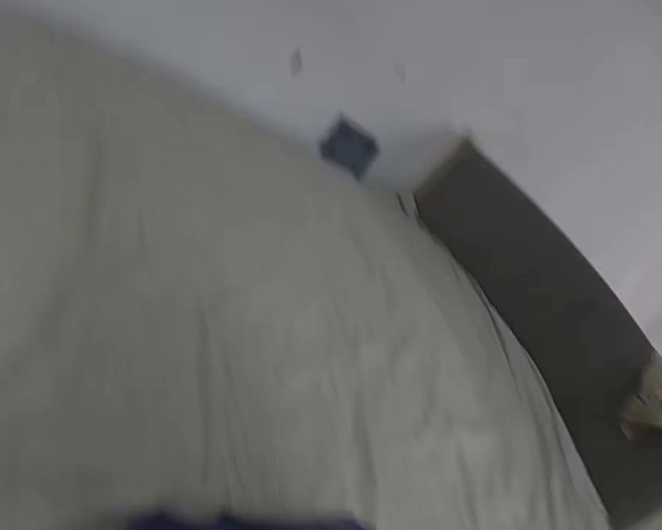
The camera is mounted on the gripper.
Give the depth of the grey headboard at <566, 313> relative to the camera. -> approx. 1.005 m
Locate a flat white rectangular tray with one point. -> flat white rectangular tray not found
